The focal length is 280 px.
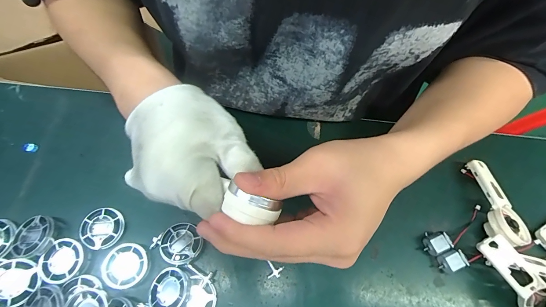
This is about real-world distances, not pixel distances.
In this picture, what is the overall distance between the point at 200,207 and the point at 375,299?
0.20 meters

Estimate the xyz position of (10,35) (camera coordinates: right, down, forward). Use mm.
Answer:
(-821, -368, 878)

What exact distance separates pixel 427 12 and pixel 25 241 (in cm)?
39.0

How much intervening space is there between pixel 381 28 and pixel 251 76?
13.4cm

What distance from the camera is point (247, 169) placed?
19.3cm

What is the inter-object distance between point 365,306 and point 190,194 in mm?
209

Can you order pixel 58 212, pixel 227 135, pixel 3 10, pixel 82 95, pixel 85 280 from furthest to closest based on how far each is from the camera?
pixel 3 10 > pixel 82 95 > pixel 58 212 > pixel 85 280 > pixel 227 135

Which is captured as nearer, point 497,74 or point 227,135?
point 227,135

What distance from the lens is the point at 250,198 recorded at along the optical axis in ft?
0.59

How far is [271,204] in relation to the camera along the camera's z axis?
0.18 meters

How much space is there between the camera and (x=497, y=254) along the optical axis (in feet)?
0.87

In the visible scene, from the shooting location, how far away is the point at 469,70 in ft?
0.90

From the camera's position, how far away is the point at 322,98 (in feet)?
0.91

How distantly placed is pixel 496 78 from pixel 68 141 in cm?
44.2

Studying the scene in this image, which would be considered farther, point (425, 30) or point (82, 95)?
point (82, 95)

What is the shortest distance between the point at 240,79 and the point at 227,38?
2.66 inches

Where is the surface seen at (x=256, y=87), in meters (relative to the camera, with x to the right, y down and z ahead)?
(-0.018, -0.070, 0.298)

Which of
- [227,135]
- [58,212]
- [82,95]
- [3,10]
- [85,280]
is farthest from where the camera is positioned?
[3,10]

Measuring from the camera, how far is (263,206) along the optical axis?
18.0 cm

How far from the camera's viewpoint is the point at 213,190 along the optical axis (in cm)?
18.2

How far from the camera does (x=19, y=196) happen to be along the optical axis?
0.950 feet

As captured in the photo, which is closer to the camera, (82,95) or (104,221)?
(104,221)

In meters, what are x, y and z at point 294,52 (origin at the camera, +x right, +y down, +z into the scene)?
(0.019, -0.090, 0.251)
